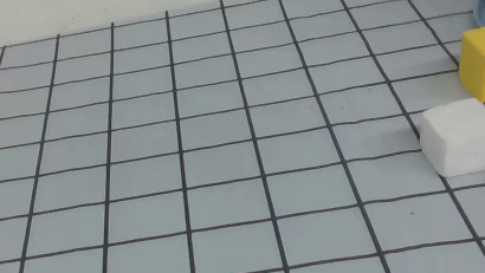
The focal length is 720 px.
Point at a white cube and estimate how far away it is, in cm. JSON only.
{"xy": [461, 137], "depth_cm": 37.9}
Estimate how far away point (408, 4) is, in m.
0.55
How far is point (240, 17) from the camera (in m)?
0.58
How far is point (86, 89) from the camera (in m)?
0.53
